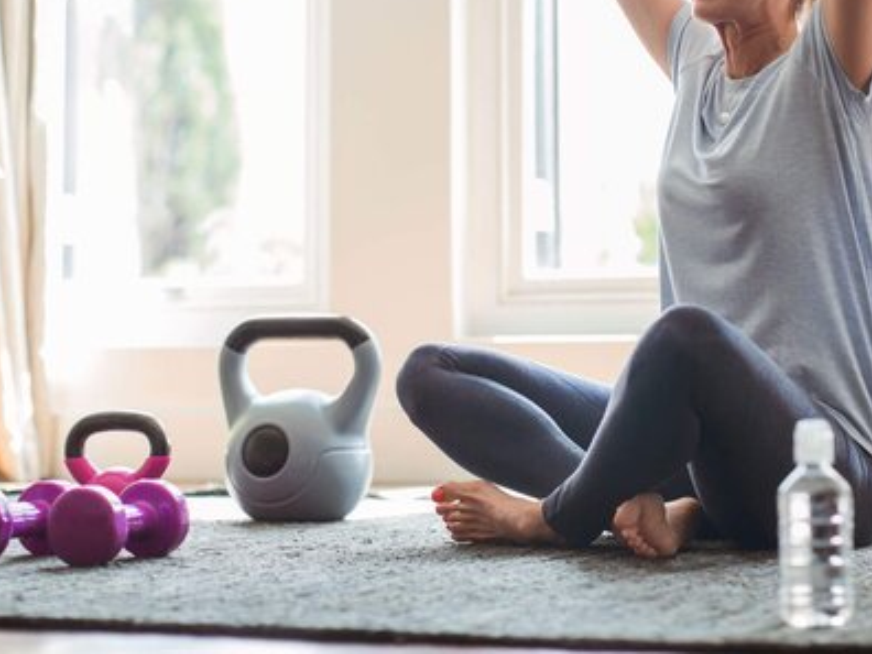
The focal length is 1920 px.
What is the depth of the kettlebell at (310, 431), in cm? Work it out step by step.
Edge pixels: (299, 315), (299, 522)
Real span ≈ 30.4 cm
Span in pixels = 522 - 315 = 207 px
Distance from the camera = focal length · real span / span in pixels = 1920 · 30.4 / 207 = 282.0 cm
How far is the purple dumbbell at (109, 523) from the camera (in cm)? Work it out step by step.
Edge pixels: (46, 530), (190, 517)
Real span ≈ 16.5 cm
Span in pixels = √((190 - 46)² + (530 - 517)²) = 145 px
Distance from the camera = focal length · real span / span in pixels = 1920 · 16.5 / 145 = 218.5 cm
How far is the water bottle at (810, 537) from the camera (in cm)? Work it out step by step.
Edge pixels: (815, 418), (815, 629)
Real span ≈ 18.7 cm
Span in pixels = 629 - 418 = 211 px
Distance from the camera = focal length · real span / span in pixels = 1920 · 18.7 / 211 = 170.2 cm
